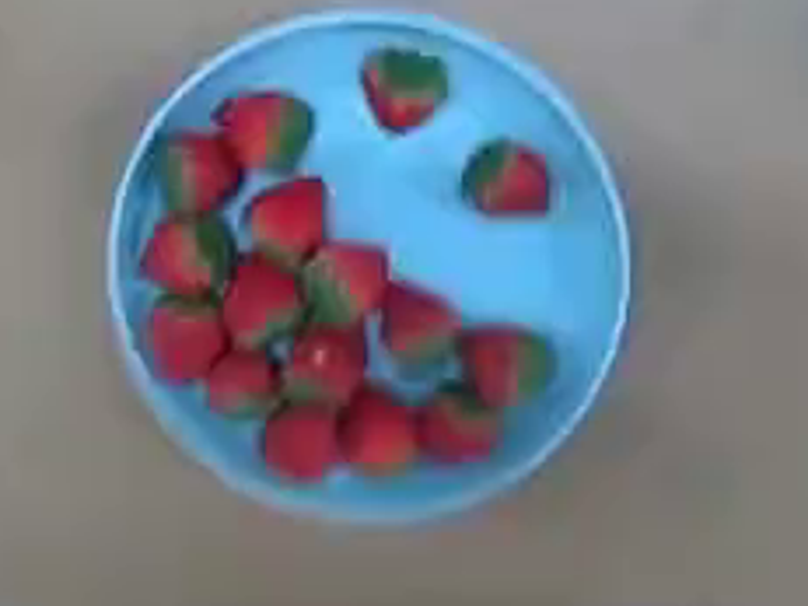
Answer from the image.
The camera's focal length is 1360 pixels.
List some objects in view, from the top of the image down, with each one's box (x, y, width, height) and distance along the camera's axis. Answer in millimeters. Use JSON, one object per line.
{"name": "blue bowl", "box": [108, 11, 522, 514], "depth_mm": 530}
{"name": "red strawberry", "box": [360, 49, 88, 84], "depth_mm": 510}
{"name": "red strawberry", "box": [217, 91, 98, 84], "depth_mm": 500}
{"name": "red strawberry", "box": [157, 133, 84, 81], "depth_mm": 498}
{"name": "red strawberry", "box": [462, 140, 91, 77], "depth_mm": 508}
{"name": "red strawberry", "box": [245, 179, 80, 91], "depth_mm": 504}
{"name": "red strawberry", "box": [140, 217, 94, 77], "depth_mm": 509}
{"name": "red strawberry", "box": [304, 242, 84, 84], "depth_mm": 504}
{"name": "red strawberry", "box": [220, 256, 84, 94], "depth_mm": 511}
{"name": "red strawberry", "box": [381, 280, 77, 91], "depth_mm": 512}
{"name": "red strawberry", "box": [147, 298, 80, 87], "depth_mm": 516}
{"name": "red strawberry", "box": [283, 326, 84, 80], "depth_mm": 514}
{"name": "red strawberry", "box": [458, 326, 98, 84], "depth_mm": 515}
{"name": "red strawberry", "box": [206, 350, 70, 67], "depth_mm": 520}
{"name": "red strawberry", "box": [339, 385, 81, 91], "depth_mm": 519}
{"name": "red strawberry", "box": [420, 385, 80, 77], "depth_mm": 521}
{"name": "red strawberry", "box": [259, 406, 80, 77], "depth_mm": 524}

